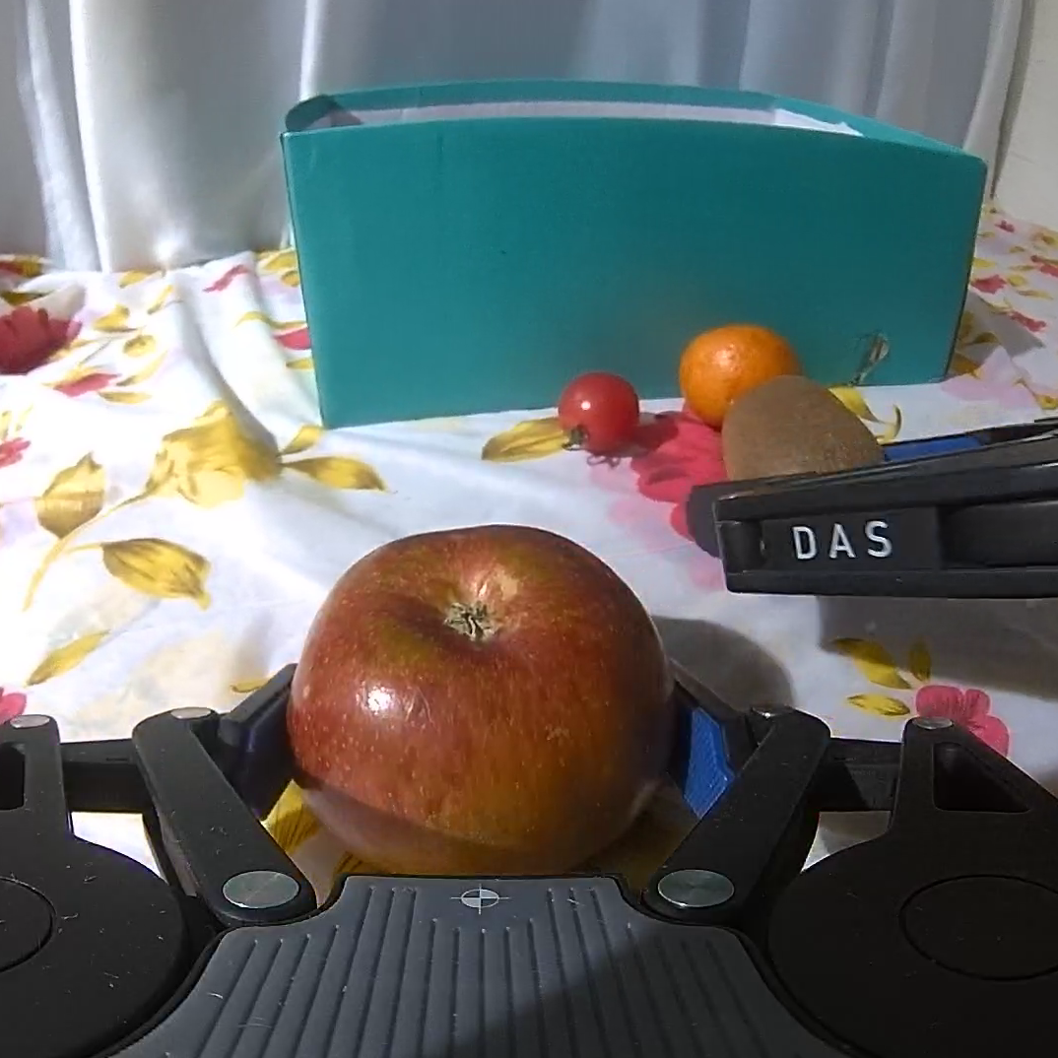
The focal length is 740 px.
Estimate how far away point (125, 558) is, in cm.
21.2
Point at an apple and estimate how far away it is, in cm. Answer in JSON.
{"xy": [483, 716], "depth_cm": 9.5}
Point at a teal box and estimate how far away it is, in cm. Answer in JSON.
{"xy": [494, 240], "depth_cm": 23.4}
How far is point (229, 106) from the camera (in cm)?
41.0
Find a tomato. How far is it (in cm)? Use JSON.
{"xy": [598, 410], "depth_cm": 23.8}
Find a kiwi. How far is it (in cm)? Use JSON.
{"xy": [789, 423], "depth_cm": 19.6}
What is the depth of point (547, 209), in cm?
22.9
